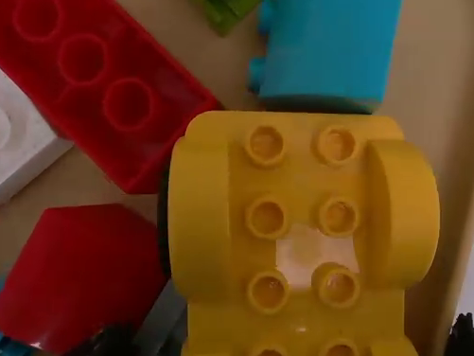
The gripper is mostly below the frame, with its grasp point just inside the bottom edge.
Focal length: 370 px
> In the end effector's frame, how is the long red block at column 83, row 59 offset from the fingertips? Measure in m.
Left 0.050 m, then up 0.066 m, then forward 0.027 m.
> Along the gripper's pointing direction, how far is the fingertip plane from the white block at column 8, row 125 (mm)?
About 30 mm.
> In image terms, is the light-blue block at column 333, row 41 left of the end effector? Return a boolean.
False
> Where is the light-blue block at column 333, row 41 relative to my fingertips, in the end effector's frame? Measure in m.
Right 0.010 m, then up 0.070 m, then forward 0.018 m.
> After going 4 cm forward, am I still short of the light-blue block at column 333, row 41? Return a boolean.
False
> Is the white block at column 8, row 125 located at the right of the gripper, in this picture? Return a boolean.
False
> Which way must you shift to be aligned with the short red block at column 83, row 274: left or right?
Left.
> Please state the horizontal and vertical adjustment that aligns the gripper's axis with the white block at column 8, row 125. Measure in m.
Left 0.077 m, then up 0.049 m.
